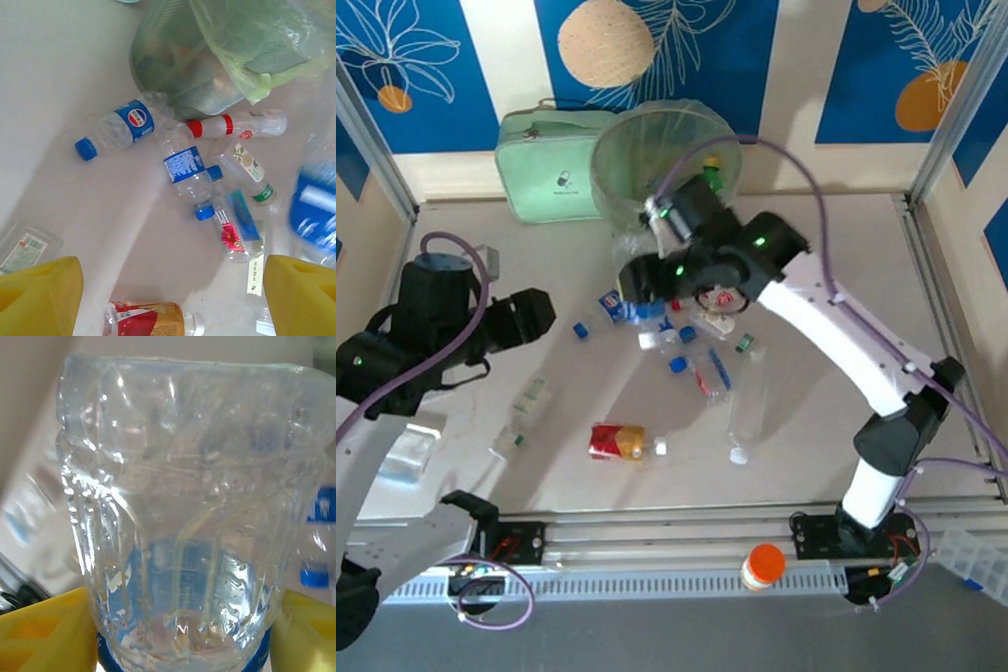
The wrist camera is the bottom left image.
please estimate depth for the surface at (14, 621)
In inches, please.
2.8 inches.

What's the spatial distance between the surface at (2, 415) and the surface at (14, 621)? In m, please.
0.631 meters.

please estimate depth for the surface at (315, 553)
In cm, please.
31.1 centimeters.

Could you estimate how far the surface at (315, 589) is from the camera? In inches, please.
12.7 inches.

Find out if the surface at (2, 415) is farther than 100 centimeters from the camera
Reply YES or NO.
NO.

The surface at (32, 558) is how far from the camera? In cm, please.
53.8 centimeters.

